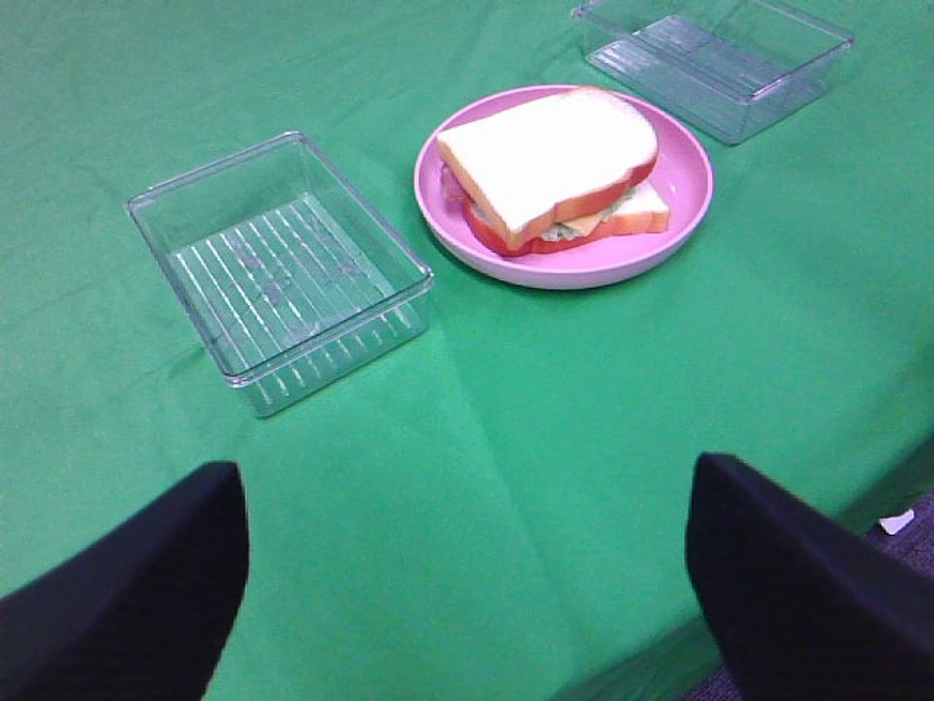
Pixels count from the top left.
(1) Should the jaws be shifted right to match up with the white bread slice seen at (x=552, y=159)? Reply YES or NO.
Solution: YES
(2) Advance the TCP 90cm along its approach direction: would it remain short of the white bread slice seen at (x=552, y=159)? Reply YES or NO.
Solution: NO
